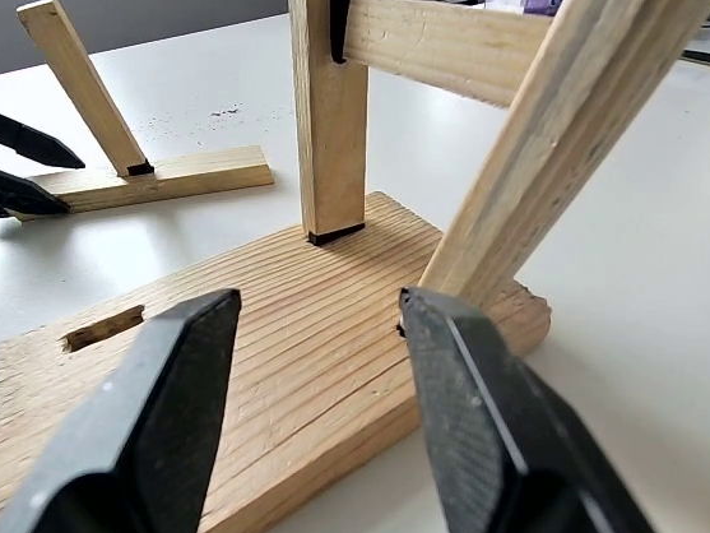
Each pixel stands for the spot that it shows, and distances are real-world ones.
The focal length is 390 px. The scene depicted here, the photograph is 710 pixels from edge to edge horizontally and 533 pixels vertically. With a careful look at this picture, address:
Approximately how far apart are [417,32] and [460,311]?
0.361 ft

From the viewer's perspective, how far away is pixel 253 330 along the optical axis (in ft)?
0.577

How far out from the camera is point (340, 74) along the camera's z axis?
185 mm

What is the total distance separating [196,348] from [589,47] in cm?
10.7

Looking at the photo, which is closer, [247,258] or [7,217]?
[247,258]

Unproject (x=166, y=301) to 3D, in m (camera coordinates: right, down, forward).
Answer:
(-0.096, 0.018, 0.193)

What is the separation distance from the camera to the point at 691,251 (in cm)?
23.0

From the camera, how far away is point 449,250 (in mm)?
141

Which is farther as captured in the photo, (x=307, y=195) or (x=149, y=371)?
(x=307, y=195)

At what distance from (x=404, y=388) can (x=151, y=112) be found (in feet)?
1.497

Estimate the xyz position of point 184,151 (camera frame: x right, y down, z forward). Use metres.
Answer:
(-0.166, -0.112, 0.371)

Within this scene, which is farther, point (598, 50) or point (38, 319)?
point (38, 319)

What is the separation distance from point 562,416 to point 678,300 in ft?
0.650

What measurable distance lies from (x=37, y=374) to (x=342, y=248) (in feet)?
0.507

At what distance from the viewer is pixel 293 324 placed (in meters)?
0.178

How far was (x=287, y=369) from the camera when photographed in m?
0.159

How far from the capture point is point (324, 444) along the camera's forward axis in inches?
5.34

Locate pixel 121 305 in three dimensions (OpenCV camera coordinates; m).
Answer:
(-0.118, 0.020, 0.190)

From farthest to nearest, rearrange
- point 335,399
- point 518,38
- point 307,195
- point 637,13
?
point 307,195, point 335,399, point 518,38, point 637,13

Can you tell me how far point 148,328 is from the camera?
73 millimetres

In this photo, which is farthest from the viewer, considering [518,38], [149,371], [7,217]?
[7,217]

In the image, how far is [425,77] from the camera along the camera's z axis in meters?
0.143
